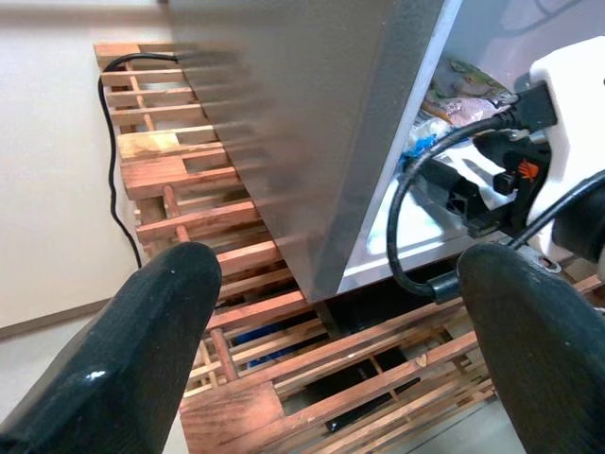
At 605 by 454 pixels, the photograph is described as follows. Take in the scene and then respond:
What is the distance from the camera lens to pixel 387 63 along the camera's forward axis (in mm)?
135

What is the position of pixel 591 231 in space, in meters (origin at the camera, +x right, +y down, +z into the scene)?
(0.129, 0.001, 0.172)

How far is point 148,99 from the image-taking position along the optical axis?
1.346 feet

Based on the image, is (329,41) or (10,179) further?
(10,179)

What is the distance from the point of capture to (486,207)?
0.239m

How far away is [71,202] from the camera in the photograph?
59.6cm

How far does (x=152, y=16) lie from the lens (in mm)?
462

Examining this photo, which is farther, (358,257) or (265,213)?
(265,213)

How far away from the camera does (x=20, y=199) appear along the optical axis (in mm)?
553

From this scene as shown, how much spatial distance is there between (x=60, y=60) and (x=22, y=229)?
11.35 inches

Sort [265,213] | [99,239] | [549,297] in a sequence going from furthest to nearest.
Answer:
[99,239]
[265,213]
[549,297]

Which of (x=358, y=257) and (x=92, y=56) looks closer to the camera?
(x=358, y=257)

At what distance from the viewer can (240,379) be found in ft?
0.698

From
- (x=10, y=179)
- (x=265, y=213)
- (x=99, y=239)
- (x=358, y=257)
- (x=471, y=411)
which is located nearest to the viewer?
(x=358, y=257)

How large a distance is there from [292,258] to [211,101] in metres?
0.188

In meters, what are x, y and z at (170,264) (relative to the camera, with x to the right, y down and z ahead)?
(-0.028, 0.007, 0.079)

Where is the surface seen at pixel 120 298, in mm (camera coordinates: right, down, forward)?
(-34, 12, 68)

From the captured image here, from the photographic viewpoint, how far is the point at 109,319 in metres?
0.063

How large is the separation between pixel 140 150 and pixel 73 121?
0.259 metres

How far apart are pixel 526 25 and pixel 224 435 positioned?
19.39 inches

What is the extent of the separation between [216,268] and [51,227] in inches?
25.50

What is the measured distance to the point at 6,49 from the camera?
0.423m

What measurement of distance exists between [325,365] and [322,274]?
5.9 centimetres
